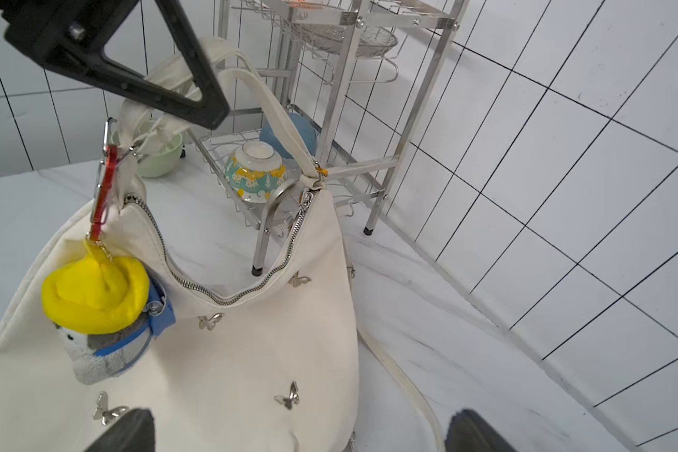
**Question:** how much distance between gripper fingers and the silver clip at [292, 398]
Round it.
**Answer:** 29 centimetres, roughly.

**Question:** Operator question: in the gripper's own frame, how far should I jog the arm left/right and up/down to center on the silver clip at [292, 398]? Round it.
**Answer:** It's 1 centimetre to the left and 22 centimetres down in the gripper's frame.

